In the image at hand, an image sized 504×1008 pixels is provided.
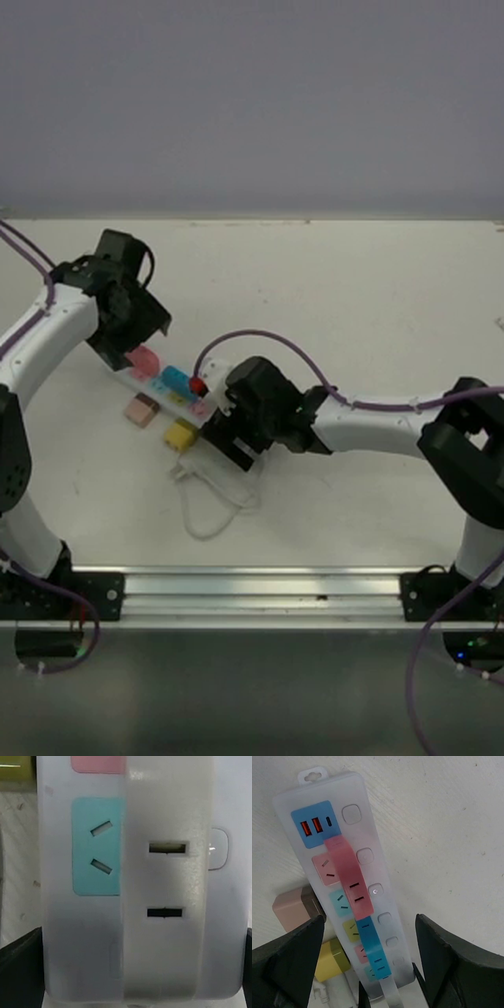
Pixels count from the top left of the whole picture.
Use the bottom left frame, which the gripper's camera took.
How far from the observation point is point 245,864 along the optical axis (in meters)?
0.118

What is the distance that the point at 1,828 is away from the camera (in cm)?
14.8

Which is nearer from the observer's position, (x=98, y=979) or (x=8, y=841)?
(x=98, y=979)

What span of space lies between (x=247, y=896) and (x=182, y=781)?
1.94 inches

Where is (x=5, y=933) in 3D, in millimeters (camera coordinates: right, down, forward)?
(-54, 23, 156)

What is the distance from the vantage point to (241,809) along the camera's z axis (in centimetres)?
11.4

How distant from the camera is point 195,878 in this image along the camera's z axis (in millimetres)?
104

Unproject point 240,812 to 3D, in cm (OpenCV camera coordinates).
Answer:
(3.9, -2.4, 11.5)

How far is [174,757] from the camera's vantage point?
9.9cm

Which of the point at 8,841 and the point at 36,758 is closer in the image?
the point at 36,758

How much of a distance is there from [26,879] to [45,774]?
56 millimetres

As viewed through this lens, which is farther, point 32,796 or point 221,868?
point 32,796

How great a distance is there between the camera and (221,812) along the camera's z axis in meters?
0.114

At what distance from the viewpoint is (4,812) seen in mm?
147

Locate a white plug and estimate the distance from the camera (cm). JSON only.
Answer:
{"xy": [167, 855], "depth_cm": 10.2}

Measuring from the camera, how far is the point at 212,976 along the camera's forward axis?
0.125 meters

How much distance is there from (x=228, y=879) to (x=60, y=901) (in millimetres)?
59

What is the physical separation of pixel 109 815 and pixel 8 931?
77 millimetres
